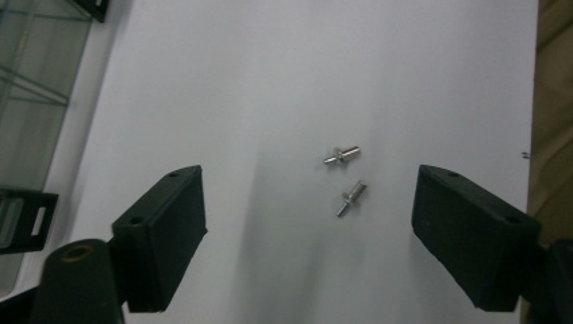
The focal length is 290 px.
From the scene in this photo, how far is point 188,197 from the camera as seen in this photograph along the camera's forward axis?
0.085 meters

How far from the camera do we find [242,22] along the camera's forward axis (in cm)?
15.1

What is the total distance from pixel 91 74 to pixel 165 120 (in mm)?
50

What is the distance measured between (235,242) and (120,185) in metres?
0.064

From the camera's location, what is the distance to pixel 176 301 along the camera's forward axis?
13.2 cm

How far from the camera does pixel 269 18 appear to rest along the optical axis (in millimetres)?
150

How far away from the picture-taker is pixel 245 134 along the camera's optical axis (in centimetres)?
14.1

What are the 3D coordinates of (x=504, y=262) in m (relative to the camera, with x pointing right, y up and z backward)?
(0.050, -0.023, -0.066)

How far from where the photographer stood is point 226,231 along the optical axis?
13.5 cm

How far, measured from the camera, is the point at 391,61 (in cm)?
14.1

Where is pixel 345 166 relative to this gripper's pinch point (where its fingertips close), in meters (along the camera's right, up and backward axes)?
(0.017, 0.005, -0.021)

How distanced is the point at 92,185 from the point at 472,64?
0.634 ft

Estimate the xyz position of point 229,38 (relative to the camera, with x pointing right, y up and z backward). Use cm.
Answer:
(-3.0, 6.4, -15.0)

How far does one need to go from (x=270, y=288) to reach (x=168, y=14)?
0.487 ft

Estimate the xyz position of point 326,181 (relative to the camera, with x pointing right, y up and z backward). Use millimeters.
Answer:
(18, -9, -135)

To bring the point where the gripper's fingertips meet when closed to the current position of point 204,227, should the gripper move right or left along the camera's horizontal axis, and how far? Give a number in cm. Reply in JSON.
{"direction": "left", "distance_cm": 3.8}

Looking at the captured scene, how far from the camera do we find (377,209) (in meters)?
0.131

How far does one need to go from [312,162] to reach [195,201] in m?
0.062

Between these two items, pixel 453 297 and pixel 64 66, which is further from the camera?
pixel 64 66

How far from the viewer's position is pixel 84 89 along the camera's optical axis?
153 millimetres

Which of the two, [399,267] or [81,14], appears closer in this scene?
[399,267]

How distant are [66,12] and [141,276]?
142 millimetres

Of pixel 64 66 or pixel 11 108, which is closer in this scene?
pixel 11 108

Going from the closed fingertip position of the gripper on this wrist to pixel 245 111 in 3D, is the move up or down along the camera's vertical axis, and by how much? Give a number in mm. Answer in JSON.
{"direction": "up", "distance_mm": 32}

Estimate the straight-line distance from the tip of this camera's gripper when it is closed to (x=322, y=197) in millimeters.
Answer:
23
